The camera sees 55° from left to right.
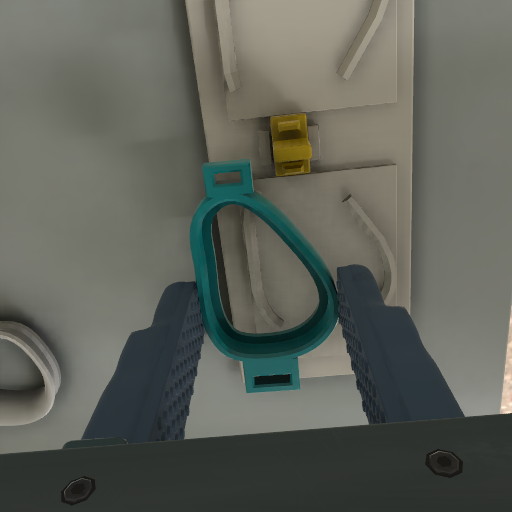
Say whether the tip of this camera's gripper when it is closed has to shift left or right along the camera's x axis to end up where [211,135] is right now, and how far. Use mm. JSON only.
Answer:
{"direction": "left", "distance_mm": 20}

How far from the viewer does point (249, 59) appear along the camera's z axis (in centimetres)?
16.0

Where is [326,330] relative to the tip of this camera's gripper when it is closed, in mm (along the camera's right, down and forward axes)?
(19, 10, -1)

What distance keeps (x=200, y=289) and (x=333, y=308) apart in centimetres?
4.3

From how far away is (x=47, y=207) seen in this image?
191 millimetres

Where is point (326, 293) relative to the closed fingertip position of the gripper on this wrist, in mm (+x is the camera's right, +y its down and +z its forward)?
(20, -2, 2)

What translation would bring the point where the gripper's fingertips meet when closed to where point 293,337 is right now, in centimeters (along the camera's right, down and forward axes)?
(0.9, 1.4, 0.9)

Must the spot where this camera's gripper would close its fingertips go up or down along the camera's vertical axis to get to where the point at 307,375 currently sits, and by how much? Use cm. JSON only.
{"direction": "down", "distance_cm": 3.7}

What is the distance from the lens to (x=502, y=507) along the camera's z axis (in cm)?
5.9

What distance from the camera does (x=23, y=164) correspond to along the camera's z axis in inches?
7.27

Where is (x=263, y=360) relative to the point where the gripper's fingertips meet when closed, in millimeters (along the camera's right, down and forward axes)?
(-2, 21, 4)

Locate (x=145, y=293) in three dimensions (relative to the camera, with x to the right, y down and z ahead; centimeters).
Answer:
(-4.6, 1.6, 20.5)

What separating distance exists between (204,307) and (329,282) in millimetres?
41

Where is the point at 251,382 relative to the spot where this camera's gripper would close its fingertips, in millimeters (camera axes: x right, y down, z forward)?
(-6, 29, 8)

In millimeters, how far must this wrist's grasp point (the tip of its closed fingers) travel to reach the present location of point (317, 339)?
21

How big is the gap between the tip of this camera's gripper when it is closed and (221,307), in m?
0.017

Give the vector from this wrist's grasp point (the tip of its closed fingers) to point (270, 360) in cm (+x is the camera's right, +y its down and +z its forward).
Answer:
(0.1, 2.1, 0.4)

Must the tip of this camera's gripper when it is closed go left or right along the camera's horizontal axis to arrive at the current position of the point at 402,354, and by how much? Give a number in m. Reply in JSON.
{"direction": "right", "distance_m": 0.028}

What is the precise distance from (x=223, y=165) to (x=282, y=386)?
8.0cm

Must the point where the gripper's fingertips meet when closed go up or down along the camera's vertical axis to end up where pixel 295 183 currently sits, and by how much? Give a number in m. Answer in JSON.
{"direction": "up", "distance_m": 0.041}
